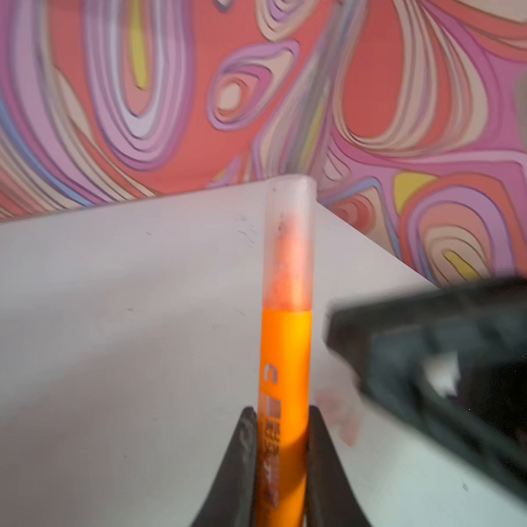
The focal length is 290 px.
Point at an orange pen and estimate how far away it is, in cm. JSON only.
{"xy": [299, 185], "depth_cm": 7.7}
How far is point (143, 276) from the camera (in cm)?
42.2
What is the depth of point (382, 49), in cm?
66.4
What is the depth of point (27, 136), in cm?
41.8
